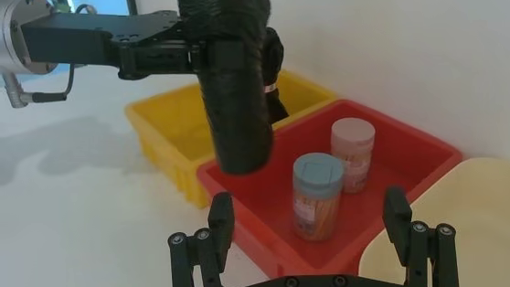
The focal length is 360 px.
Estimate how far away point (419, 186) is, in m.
0.345
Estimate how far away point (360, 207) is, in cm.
41.2
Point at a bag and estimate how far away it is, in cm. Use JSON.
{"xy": [239, 121], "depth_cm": 26.3}
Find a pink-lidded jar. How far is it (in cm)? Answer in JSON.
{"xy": [352, 144], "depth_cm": 39.1}
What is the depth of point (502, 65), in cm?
35.0
